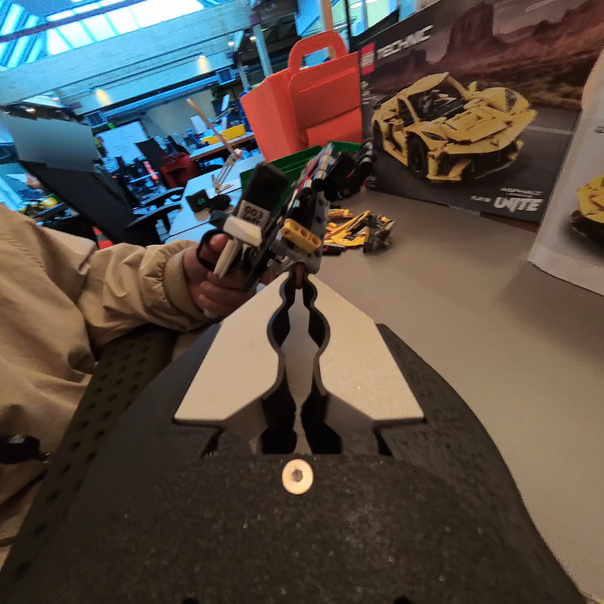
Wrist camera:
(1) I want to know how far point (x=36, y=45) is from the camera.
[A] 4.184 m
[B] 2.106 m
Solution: [A]
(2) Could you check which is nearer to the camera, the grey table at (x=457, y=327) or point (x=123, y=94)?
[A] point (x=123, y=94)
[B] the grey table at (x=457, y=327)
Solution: [B]
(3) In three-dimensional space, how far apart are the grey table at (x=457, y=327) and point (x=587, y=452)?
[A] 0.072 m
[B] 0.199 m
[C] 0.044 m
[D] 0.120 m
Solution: [D]
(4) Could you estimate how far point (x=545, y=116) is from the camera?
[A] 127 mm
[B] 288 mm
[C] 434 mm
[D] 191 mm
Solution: [B]
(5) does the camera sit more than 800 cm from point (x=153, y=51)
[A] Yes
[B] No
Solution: [B]
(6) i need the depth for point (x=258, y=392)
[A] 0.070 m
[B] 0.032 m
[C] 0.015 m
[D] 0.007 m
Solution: [A]
